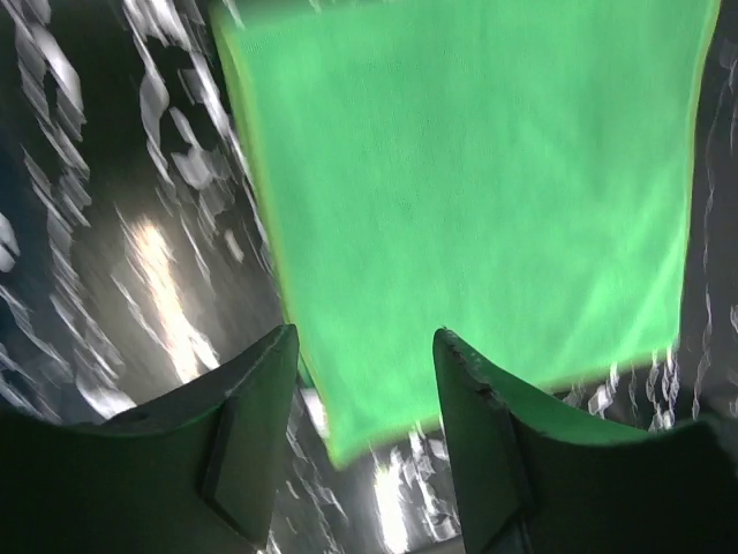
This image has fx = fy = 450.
Along the camera's viewing axis, pixel (431, 140) is 271 mm out.
From the lens, pixel (539, 261) is about 311 mm away.
Between pixel (194, 184) and pixel (615, 135), the one that lies farther from the camera is pixel (615, 135).
Pixel (414, 148) sits 270 mm from the camera.
Of the pair pixel (77, 195) and pixel (424, 425), the one farther out is pixel (424, 425).
From pixel (424, 425) to pixel (194, 184) it is 224 mm.
distance from pixel (414, 148) to pixel (77, 195) is roughly 188 mm
